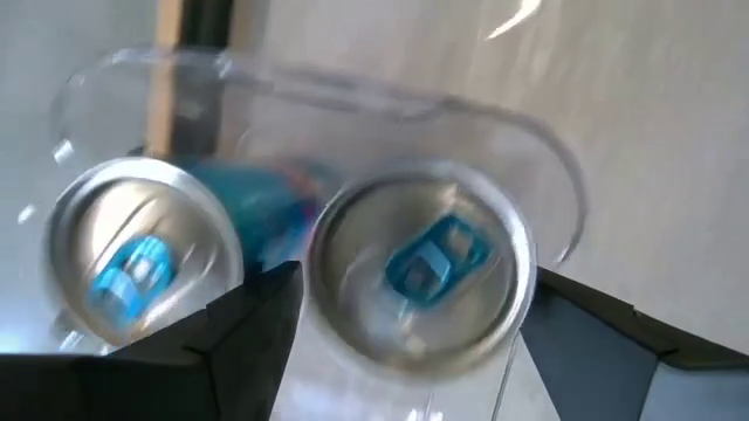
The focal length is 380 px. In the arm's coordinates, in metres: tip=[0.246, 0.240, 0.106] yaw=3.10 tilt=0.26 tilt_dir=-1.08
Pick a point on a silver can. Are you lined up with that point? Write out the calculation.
Silver can: at (386, 297)
Where the gripper would land: (412, 280)
Gap right in the image: about -0.007 m
Gap up in the image: about -0.003 m
Image right, in the arm's axes = (cos(yaw), sin(yaw)) = (cos(3.10), sin(3.10)) = (-0.999, 0.042)
Image up, in the arm's axes = (-sin(yaw), cos(yaw)) = (-0.042, -0.999)
Move = gap right * image right + gap up * image up = -0.007 * (-0.999, 0.042) + (-0.003) * (-0.042, -0.999) = (0.007, 0.003) m
New position = tip + move = (0.246, 0.240) + (0.007, 0.003) = (0.253, 0.243) m
Length of the move = sqrt(0.007^2 + 0.003^2) = 0.008 m
Lined up (within 0.02 m)? 0.008 < 0.02, so yes
